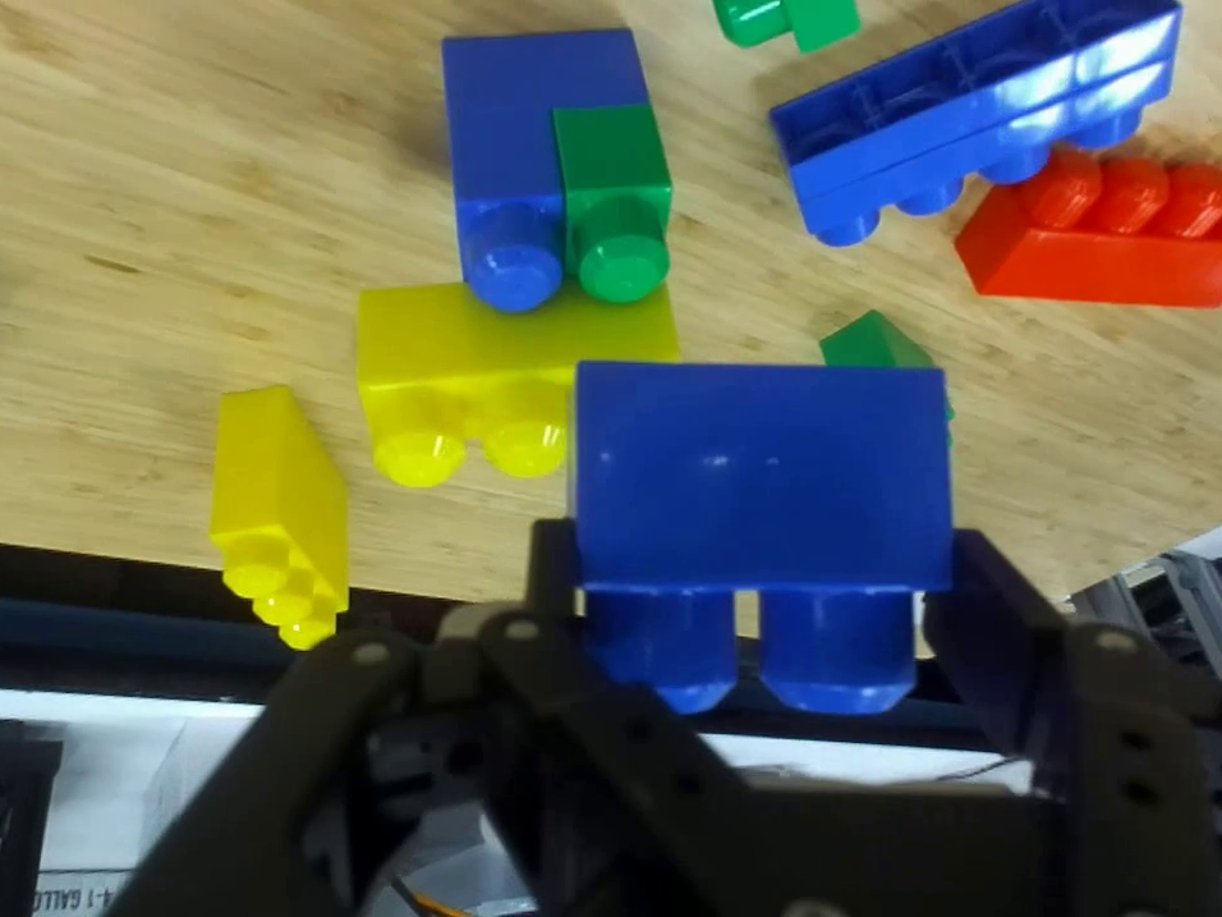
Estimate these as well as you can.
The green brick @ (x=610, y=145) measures 0.030 m across.
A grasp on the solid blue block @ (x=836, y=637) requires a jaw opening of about 0.025 m.
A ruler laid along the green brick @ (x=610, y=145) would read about 0.061 m.
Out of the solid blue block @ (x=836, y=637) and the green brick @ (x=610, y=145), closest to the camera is the solid blue block.
